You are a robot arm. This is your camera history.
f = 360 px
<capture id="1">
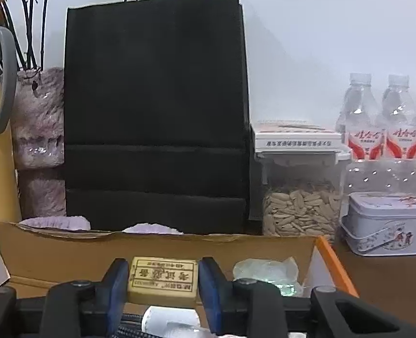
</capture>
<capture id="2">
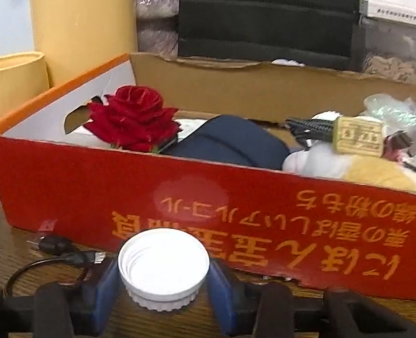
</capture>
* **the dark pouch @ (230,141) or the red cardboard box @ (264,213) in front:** The red cardboard box.
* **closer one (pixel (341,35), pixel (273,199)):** Pixel (273,199).
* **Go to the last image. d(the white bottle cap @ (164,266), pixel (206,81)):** 26.9 cm.
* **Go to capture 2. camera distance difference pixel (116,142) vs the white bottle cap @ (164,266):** 7.1 cm.
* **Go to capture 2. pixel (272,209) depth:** 16.3 cm.
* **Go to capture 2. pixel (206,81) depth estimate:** 37.5 cm.
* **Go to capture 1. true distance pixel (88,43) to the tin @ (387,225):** 45.4 cm.
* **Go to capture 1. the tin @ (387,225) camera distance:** 40.1 cm.
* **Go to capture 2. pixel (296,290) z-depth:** 18.3 cm.
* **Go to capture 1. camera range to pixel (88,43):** 45.7 cm.
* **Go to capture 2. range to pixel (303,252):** 17.1 cm.
